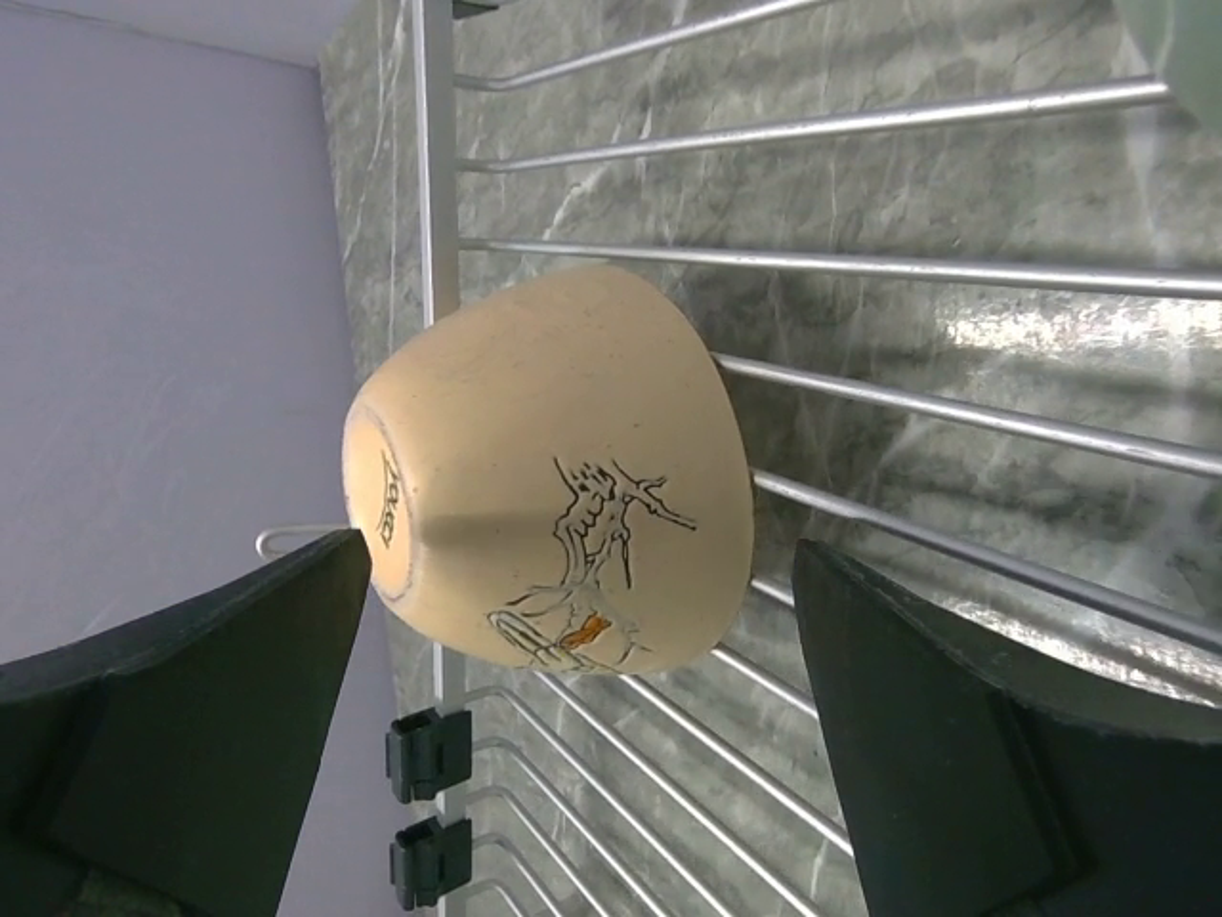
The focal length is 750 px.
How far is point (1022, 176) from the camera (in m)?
0.152
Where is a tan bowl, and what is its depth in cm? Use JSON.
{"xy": [548, 478], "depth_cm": 15.2}
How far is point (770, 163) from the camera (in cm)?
20.3
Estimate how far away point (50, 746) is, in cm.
6.7
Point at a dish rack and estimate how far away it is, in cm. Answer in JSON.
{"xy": [440, 81], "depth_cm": 21.4}
